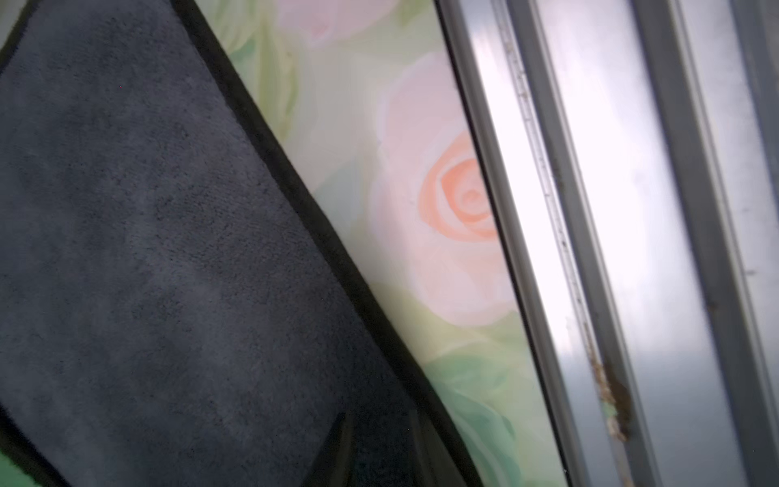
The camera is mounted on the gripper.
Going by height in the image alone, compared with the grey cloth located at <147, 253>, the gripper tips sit lower.
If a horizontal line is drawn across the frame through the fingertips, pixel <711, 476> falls below it.
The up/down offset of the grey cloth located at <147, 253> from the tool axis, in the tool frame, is 3 cm up.
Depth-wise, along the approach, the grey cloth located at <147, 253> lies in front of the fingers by 5 cm.
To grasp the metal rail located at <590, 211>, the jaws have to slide right.
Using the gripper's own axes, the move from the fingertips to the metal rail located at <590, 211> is 6 cm right, 6 cm up and 1 cm forward.
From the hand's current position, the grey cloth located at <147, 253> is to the left.
